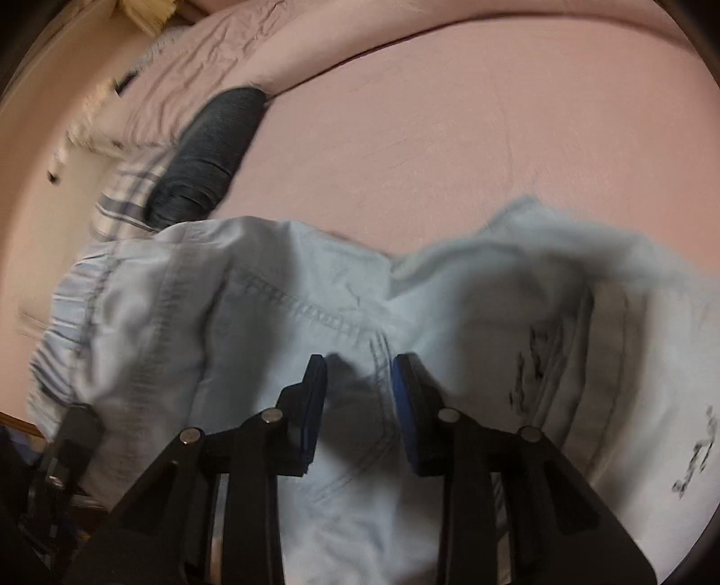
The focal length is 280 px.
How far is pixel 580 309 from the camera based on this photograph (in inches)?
3.23

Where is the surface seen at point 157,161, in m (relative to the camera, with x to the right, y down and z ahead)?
(-0.483, -0.316, 0.472)

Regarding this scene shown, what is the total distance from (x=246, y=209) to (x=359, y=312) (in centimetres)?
19.3

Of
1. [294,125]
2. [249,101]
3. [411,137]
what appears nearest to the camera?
[411,137]

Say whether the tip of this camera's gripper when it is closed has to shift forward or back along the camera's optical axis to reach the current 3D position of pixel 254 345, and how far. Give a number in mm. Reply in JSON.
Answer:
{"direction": "forward", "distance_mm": 24}

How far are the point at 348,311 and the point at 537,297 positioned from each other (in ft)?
0.287

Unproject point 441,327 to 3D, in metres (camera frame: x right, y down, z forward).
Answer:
(0.033, 0.013, 0.112)

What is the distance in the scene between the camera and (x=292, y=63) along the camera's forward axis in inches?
10.69

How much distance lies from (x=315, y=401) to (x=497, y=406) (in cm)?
6.9

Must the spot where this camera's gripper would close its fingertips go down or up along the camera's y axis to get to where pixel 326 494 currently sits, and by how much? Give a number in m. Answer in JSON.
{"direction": "down", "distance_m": 0.064}

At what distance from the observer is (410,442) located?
0.075 meters

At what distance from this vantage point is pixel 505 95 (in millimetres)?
124

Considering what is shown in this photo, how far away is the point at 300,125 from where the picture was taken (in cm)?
25.1

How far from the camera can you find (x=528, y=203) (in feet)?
0.331

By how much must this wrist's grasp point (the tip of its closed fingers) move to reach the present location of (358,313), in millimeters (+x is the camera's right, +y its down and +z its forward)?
(-2, -28, 6)

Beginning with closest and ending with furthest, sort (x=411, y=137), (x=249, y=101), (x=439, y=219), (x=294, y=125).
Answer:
(x=439, y=219) < (x=411, y=137) < (x=294, y=125) < (x=249, y=101)

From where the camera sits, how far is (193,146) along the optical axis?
0.980 feet

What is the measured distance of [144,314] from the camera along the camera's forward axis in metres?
0.119

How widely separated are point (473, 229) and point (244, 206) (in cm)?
23.7

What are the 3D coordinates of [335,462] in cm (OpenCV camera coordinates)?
(-1.3, 8.1, 11.6)

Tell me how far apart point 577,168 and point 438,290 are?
0.304 ft

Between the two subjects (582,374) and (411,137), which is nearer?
(582,374)

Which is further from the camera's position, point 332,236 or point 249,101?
point 249,101

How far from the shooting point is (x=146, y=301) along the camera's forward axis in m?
0.121

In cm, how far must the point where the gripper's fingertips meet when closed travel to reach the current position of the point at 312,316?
4.0

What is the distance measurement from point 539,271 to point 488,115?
0.102m

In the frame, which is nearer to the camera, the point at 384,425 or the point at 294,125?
the point at 384,425
